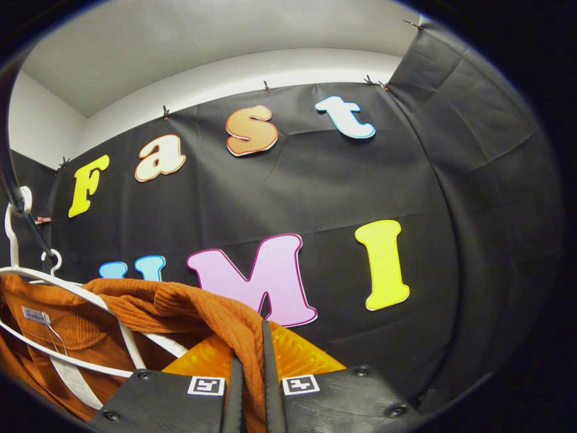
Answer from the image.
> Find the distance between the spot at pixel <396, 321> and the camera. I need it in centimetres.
47.2 cm
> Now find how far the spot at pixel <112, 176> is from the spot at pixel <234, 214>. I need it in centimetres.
58.5 cm
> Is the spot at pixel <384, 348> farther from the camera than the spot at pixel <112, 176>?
Nope
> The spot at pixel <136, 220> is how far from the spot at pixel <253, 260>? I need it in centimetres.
43.9 cm
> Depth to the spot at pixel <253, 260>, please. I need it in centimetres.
54.6 cm
